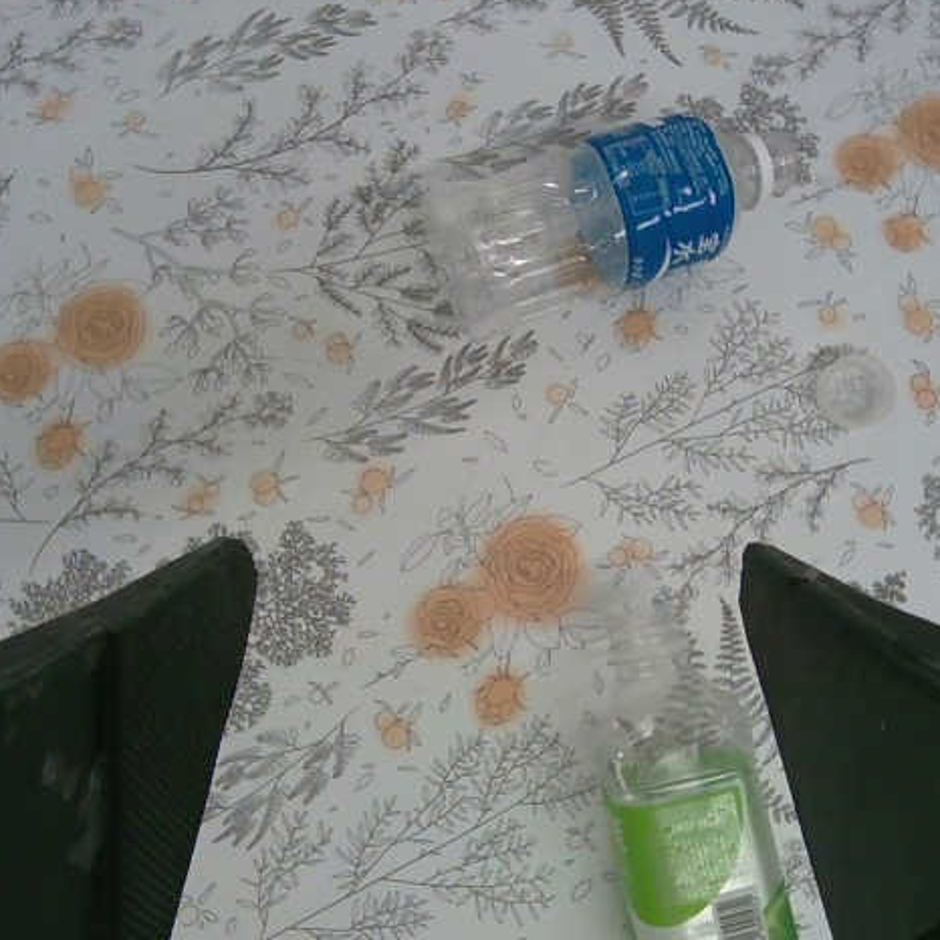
For the blue-labelled bottle near (606, 208) versus the green-labelled bottle near (698, 840), the deeper object is the blue-labelled bottle.
A gripper closing on the blue-labelled bottle near (606, 208) needs an opening of about 6 cm.
Measured across, the pale cap comes to 4 cm.
